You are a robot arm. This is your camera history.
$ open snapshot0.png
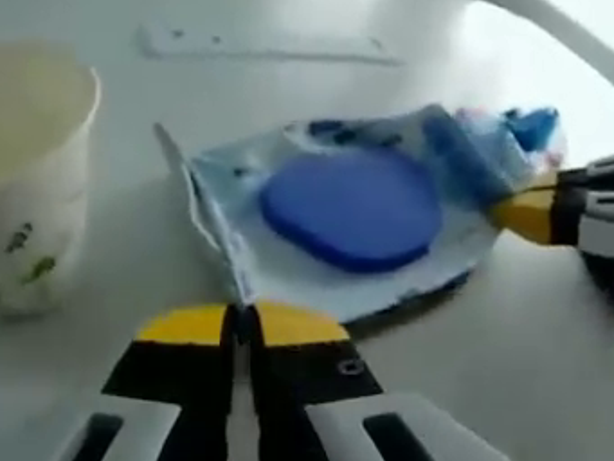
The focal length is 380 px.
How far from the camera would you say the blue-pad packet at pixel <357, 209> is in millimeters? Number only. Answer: 185
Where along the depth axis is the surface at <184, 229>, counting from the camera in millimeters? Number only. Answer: 162
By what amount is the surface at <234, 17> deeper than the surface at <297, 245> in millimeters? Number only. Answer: 164
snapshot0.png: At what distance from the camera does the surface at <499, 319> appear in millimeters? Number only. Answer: 187
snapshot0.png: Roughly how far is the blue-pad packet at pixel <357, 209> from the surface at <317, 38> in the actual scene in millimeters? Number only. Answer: 247
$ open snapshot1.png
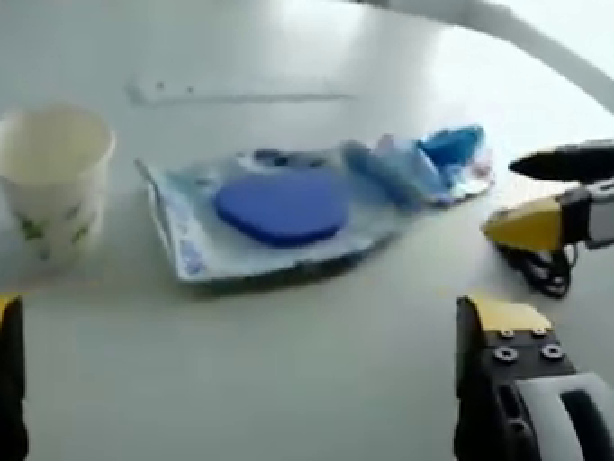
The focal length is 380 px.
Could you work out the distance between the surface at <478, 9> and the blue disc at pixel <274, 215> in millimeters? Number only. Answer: 2524
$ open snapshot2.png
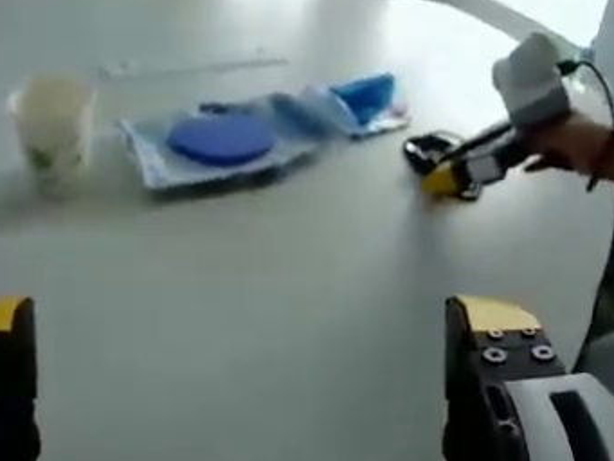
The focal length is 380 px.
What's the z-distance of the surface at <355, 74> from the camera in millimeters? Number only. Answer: 589
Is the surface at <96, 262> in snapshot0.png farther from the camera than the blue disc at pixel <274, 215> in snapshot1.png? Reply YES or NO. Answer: NO
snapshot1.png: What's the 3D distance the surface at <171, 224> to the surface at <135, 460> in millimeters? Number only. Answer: 144
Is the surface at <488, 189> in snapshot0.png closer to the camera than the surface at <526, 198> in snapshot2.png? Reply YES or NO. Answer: YES
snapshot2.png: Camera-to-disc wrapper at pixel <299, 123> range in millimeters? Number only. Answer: 404
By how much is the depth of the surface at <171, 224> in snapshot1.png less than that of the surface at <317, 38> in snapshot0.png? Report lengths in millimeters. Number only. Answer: 125
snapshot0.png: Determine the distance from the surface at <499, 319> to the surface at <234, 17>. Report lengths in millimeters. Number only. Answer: 349
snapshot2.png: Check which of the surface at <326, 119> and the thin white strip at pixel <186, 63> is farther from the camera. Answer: thin white strip at pixel <186, 63>
